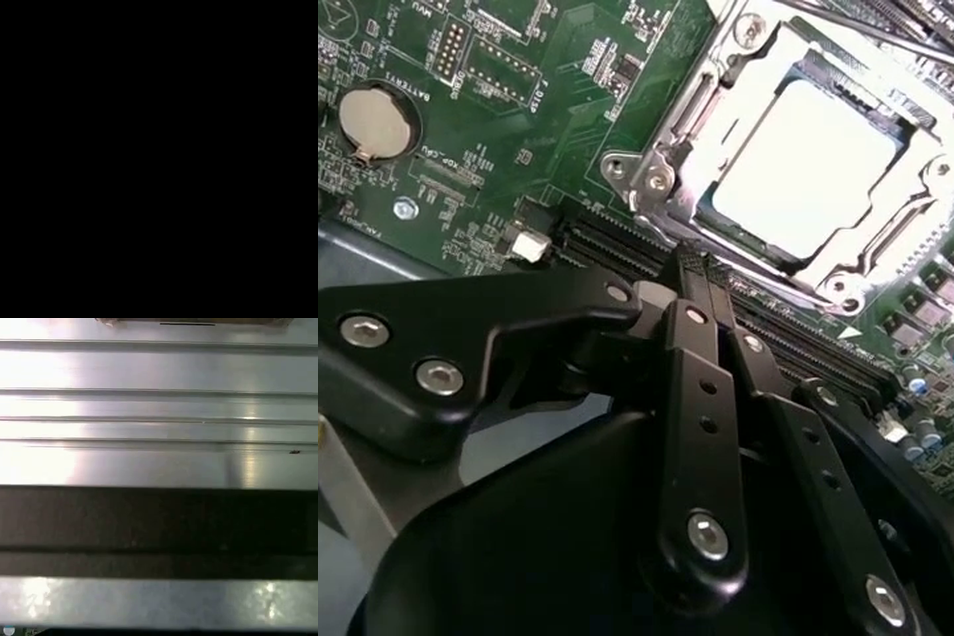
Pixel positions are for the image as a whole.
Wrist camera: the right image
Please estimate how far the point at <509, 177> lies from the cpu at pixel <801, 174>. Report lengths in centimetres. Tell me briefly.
distance from the point at <509, 177> to the cpu at pixel <801, 174> is roughly 8.8 cm

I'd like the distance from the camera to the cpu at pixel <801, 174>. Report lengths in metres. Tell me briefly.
Along the camera's viewing axis, the cpu at pixel <801, 174> is 0.151 m out.

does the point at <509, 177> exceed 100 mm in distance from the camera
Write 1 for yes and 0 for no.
1

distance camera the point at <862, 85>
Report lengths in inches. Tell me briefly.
The point at <862, 85> appears at a camera distance of 5.5 in.

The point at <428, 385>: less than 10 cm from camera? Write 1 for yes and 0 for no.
1

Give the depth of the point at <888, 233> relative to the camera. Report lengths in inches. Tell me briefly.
The camera sees the point at <888, 233> at a depth of 6.4 in.

